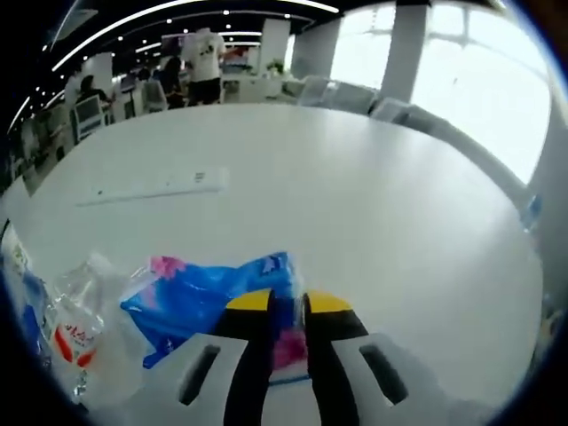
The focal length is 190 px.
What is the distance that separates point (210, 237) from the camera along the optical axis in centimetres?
18.0

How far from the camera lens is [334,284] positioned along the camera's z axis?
0.158 meters

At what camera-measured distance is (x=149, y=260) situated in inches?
5.72

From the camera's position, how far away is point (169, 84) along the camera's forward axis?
1528mm

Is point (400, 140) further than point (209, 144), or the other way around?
point (400, 140)

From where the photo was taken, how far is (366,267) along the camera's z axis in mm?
175

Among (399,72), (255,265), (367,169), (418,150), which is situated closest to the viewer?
(255,265)

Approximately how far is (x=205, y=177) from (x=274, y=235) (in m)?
0.146

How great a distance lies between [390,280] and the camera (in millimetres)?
163

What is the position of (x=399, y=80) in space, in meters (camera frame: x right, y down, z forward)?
(1.471, -1.699, 1.712)

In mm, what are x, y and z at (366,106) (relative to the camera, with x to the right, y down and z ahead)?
(874, -1144, 1727)

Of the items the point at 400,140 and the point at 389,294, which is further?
the point at 400,140

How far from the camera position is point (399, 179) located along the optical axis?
33.3 centimetres

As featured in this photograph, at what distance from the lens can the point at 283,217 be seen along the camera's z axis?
8.45 inches

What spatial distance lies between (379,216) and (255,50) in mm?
5713

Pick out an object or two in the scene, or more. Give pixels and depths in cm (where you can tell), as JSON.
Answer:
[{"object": "white power strip", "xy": [152, 190], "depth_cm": 22.2}, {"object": "blue-and-pink packet", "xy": [203, 296], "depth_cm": 10.6}, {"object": "crumpled bottle", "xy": [75, 324]}]

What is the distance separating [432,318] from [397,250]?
0.095 metres

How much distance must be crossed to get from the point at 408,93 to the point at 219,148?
2.498 m
